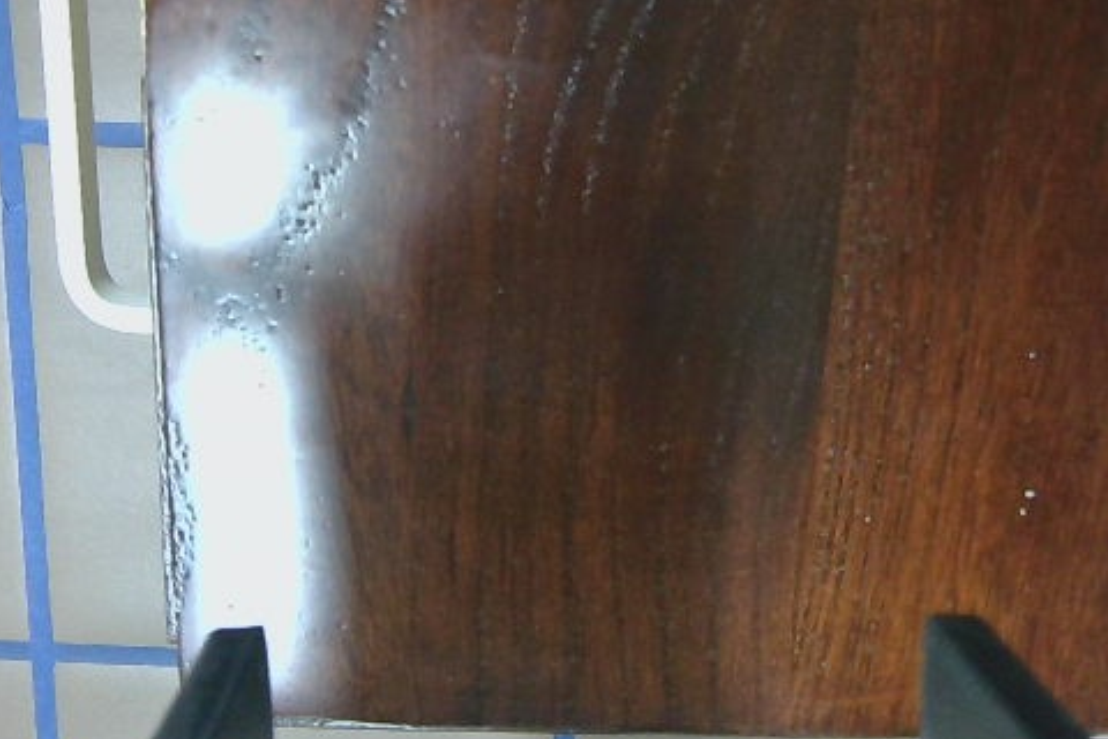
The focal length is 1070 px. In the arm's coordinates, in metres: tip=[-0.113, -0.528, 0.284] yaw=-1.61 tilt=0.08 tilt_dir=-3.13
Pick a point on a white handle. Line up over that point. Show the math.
White handle: pixel (107, 301)
Where the gripper would land: (561, 449)
Gap right in the image: about -0.115 m
Gap up in the image: about 0.028 m
Image right, in the arm's axes = (cos(yaw), sin(yaw)) = (cos(-1.61), sin(-1.61)) = (-0.039, -0.999)
Image up, in the arm's axes = (-sin(yaw), cos(yaw)) = (0.999, -0.039)
Move = gap right * image right + gap up * image up = -0.115 * (-0.039, -0.999) + 0.028 * (0.999, -0.039) = (0.032, 0.114) m
Target = tip + move = (-0.113, -0.528) + (0.032, 0.114) = (-0.081, -0.414) m
Distance to move = sqrt(0.032^2 + 0.114^2) = 0.118 m
Lined up before moving (within 0.02 m)? 0.118 >= 0.02, so no
